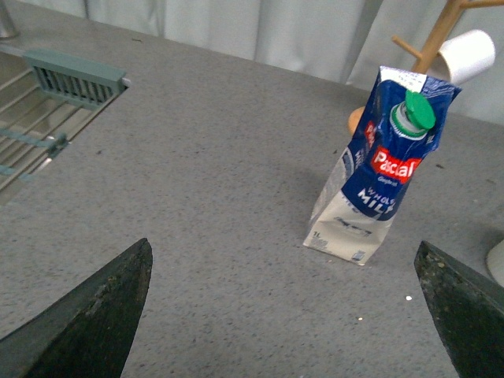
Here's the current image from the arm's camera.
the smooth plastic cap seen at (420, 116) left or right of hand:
right
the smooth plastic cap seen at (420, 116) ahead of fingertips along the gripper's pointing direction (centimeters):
15
